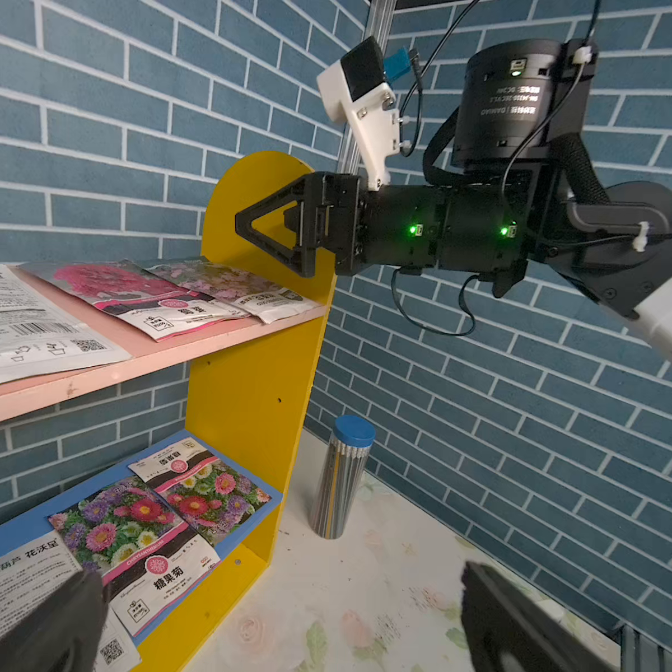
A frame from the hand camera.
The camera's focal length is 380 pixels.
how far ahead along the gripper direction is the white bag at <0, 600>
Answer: 5.8 inches.
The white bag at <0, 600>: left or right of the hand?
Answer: Left.
